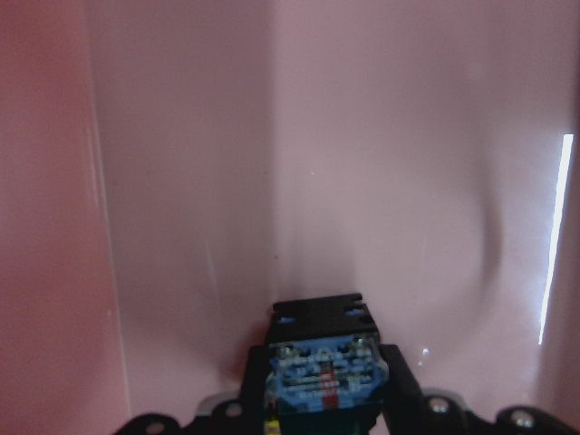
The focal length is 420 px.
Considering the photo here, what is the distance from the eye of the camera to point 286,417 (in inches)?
4.85

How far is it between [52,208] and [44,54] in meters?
0.050

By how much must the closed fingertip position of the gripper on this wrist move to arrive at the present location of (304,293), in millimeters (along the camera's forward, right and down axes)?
(-11, -7, -31)

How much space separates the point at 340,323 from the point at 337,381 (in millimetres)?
18

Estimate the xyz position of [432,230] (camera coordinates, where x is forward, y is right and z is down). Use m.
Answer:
(0.144, 0.048, 0.004)

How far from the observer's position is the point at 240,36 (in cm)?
12.9

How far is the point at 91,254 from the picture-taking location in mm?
146

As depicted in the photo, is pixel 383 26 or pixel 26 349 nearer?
pixel 383 26

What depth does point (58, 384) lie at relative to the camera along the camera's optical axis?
0.161 metres

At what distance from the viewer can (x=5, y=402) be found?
0.538 feet

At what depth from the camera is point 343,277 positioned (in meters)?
0.148

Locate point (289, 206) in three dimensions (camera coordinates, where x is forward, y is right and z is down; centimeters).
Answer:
(14.2, -0.1, -0.4)

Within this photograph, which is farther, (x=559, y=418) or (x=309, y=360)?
(x=559, y=418)

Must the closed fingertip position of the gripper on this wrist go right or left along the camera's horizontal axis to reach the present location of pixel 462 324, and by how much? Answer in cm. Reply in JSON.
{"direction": "right", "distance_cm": 5.0}

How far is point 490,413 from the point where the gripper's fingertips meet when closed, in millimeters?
67

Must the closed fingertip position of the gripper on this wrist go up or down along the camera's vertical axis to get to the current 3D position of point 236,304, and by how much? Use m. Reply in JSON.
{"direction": "up", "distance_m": 0.027}

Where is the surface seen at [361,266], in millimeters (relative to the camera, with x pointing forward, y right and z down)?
(147, 24, 17)

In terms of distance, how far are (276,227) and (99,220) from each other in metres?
0.060

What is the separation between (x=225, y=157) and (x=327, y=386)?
7.8 cm

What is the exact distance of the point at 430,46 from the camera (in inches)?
5.11

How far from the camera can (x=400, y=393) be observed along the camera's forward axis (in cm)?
12.2

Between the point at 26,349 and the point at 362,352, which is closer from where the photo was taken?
the point at 362,352

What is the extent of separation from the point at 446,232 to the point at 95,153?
119mm

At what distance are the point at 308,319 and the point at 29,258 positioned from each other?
0.101m

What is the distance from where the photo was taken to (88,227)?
14.3 cm
